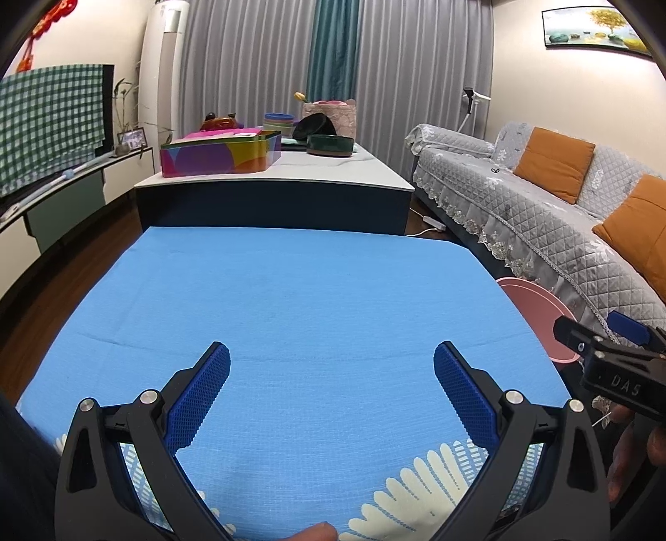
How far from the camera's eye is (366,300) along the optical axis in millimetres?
330

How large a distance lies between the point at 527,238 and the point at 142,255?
3.415 feet

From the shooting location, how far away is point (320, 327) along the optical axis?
0.28m

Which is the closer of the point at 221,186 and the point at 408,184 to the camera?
the point at 221,186

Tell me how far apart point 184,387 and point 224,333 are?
0.20m

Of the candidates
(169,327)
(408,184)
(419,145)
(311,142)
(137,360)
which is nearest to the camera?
(137,360)

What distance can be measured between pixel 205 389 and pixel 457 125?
8.584ft

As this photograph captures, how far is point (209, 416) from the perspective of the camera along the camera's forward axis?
17.7cm

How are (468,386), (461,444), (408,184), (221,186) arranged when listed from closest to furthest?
(468,386)
(461,444)
(221,186)
(408,184)

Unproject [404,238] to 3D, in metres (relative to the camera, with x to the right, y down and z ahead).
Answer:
(0.141, -0.063, 0.494)

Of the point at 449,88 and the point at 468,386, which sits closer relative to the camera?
the point at 468,386

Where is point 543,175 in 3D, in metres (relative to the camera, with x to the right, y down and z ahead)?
(1.188, -0.537, 1.004)

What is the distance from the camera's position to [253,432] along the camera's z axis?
173 mm

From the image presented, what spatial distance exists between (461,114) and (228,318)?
2542 mm

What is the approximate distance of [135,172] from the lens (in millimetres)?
1243

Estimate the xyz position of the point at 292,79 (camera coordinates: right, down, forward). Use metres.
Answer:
(-0.340, -1.609, 1.701)

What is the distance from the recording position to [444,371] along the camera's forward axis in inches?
3.76

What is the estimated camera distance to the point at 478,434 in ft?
0.20

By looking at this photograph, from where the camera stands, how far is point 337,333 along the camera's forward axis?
0.910 ft

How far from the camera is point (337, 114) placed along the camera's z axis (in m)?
0.84

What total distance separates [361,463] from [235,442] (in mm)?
102

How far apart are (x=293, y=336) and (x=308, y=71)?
2230mm
